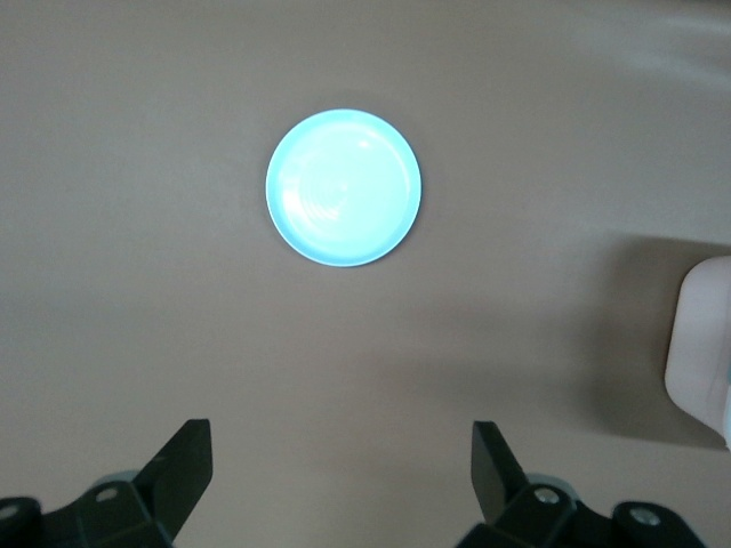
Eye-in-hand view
How wide is the bare light-blue plate at 344,187 from the gripper's point of view (centimetres)? Answer: around 18.7cm
Depth estimate for the white lidded box at 704,344, please. In centimetres, please. Answer: around 47.8cm
